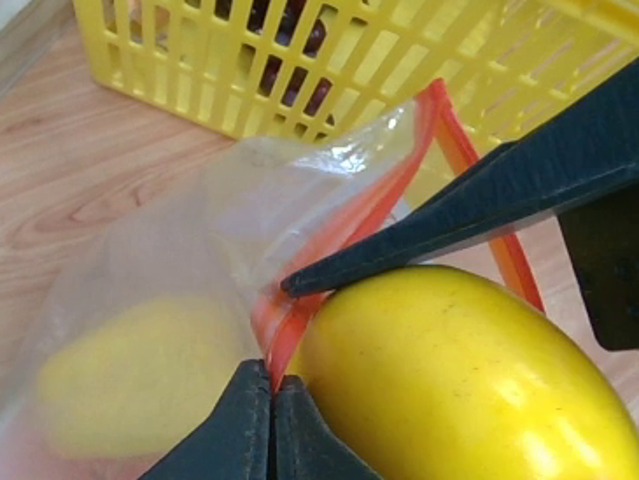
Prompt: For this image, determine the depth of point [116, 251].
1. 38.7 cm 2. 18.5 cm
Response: 1. 38.7 cm

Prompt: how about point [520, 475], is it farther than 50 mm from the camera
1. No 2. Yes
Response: 2. Yes

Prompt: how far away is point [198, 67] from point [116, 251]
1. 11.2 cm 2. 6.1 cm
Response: 1. 11.2 cm

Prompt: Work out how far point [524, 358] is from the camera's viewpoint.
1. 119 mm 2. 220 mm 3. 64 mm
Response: 1. 119 mm

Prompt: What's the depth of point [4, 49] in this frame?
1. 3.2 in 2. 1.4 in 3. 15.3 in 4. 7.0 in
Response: 3. 15.3 in

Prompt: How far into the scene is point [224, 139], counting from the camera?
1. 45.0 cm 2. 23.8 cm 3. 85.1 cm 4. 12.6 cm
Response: 1. 45.0 cm

